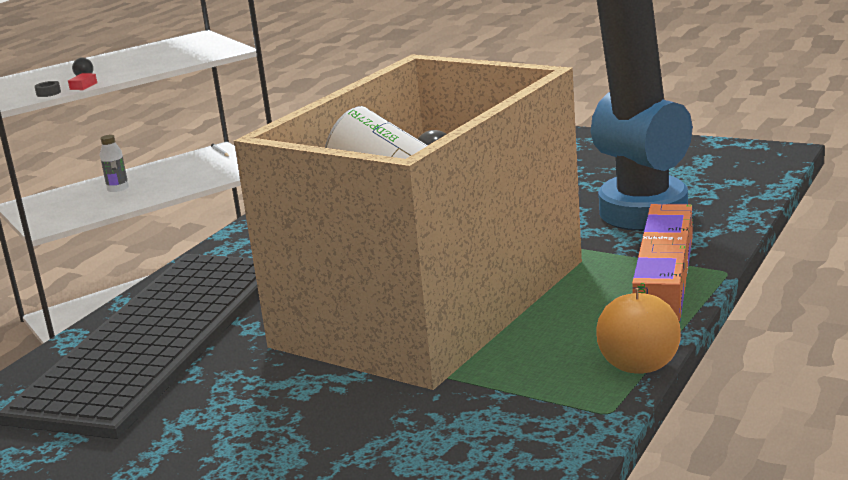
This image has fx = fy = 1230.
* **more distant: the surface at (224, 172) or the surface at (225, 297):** the surface at (224, 172)
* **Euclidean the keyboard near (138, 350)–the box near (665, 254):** 1.8 feet
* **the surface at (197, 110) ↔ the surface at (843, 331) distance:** 8.2 feet
